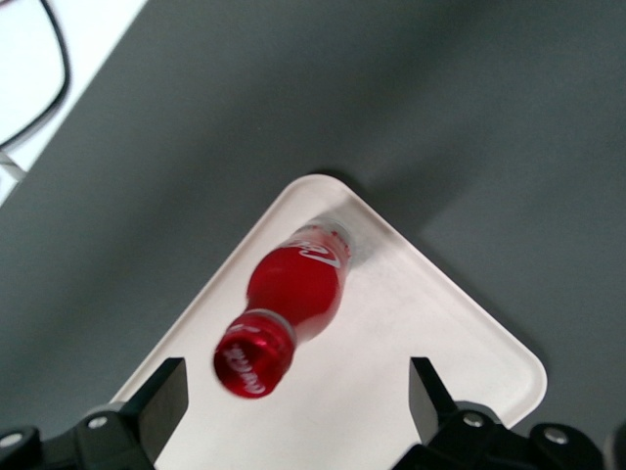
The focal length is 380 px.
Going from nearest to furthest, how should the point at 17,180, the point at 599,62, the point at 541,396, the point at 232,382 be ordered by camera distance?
the point at 232,382, the point at 599,62, the point at 541,396, the point at 17,180

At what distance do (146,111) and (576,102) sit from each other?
32.8cm

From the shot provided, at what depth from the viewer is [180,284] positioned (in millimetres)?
335

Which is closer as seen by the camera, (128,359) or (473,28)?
(473,28)

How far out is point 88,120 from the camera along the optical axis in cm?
31.8

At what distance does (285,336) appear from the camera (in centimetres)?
15.3

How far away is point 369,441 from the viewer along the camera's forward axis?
0.336m

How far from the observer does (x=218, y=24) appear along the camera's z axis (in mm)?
289

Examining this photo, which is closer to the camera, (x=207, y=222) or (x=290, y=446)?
(x=207, y=222)

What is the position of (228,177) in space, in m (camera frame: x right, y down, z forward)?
(-0.073, -0.047, 0.310)

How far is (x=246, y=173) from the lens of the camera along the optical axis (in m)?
0.308

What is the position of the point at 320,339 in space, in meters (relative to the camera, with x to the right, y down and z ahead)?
(0.002, 0.089, 0.324)

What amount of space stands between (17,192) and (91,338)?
0.150m

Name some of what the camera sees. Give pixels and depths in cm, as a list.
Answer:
- tray (377, 382): 32.4 cm
- coke bottle (284, 305): 17.5 cm

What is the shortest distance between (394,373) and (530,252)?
0.147m

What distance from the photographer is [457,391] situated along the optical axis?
1.033 feet

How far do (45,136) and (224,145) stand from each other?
17.6 cm

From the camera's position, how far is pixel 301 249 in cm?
21.0
